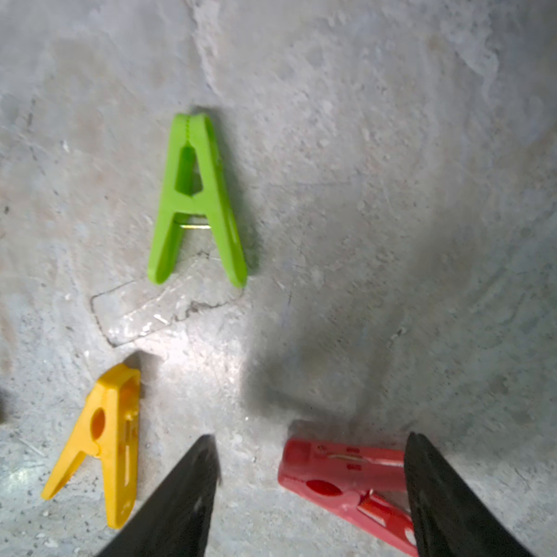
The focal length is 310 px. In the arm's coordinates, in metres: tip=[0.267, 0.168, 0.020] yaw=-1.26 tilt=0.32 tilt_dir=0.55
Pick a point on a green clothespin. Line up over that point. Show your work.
Green clothespin: pixel (195, 203)
Spot straight below the gripper: (310, 417)
Gap right in the image ≈ -0.034 m
Gap up in the image ≈ 0.070 m
Image right, in the arm's axes = (cos(yaw), sin(yaw)) = (cos(-1.26), sin(-1.26)) = (0.306, -0.952)
Image up, in the arm's axes = (-sin(yaw), cos(yaw)) = (0.952, 0.306)
Move = gap right × image right + gap up × image up = -0.034 × (0.306, -0.952) + 0.070 × (0.952, 0.306) = (0.056, 0.054) m
Target = tip + move = (0.267, 0.168) + (0.056, 0.054) = (0.323, 0.222) m
Distance to move = √(0.056² + 0.054²) = 0.078 m
Lined up already (within 0.02 m)? 0.078 ≥ 0.02, so no
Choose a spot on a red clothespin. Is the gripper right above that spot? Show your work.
Red clothespin: pixel (342, 474)
Spot straight below the gripper: (310, 417)
Gap right in the image ≈ 0.011 m
Gap up in the image ≈ -0.012 m
Image right, in the arm's axes = (cos(yaw), sin(yaw)) = (cos(-1.26), sin(-1.26)) = (0.306, -0.952)
Image up, in the arm's axes = (-sin(yaw), cos(yaw)) = (0.952, 0.306)
Move = gap right × image right + gap up × image up = 0.011 × (0.306, -0.952) + (-0.012) × (0.952, 0.306) = (-0.008, -0.014) m
Target = tip + move = (0.267, 0.168) + (-0.008, -0.014) = (0.259, 0.154) m
Distance to move = √((-0.008)² + (-0.014)²) = 0.016 m
Lined up (within 0.02 m)? 0.016 < 0.02, so yes
